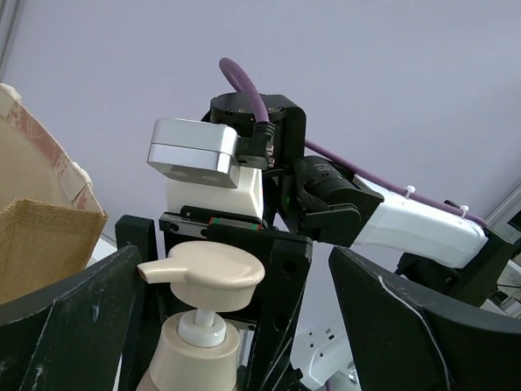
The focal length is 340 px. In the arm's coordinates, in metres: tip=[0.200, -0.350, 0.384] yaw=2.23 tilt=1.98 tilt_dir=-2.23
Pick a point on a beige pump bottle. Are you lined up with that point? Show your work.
Beige pump bottle: pixel (189, 383)
Where the gripper would land if it went straight down: (228, 270)
Gap right in the picture: about 0.010 m (measured in the arm's xy plane; from this camera angle, the point appears left of the landing spot)
Gap up in the picture: about -0.018 m
Picture right, in the arm's axes = (cos(yaw), sin(yaw)) = (cos(2.23), sin(2.23)) = (-0.612, 0.790)
Picture up, in the arm's axes = (-sin(yaw), cos(yaw)) = (-0.790, -0.612)
Move = gap right * picture right + gap up * picture up = 0.010 * (-0.612, 0.790) + (-0.018) * (-0.790, -0.612) = (0.008, 0.019) m
Goal = tip + move = (0.200, -0.350) + (0.008, 0.019) = (0.208, -0.331) m
Distance to move = sqrt(0.008^2 + 0.019^2) = 0.021 m
Lined up (within 0.02 m)? 0.021 >= 0.02, so no
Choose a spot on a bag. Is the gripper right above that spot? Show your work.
Bag: pixel (33, 219)
Where the gripper would land if it went straight down: (228, 270)
Gap right in the picture: about -0.127 m
Gap up in the picture: about 0.126 m
Picture right, in the arm's axes = (cos(yaw), sin(yaw)) = (cos(2.23), sin(2.23)) = (-0.612, 0.790)
Picture up, in the arm's axes = (-sin(yaw), cos(yaw)) = (-0.790, -0.612)
Move = gap right * picture right + gap up * picture up = -0.127 * (-0.612, 0.790) + 0.126 * (-0.790, -0.612) = (-0.022, -0.177) m
Goal = tip + move = (0.200, -0.350) + (-0.022, -0.177) = (0.178, -0.527) m
Distance to move = sqrt((-0.022)^2 + (-0.177)^2) = 0.178 m
Lined up (within 0.02 m)? 0.178 >= 0.02, so no
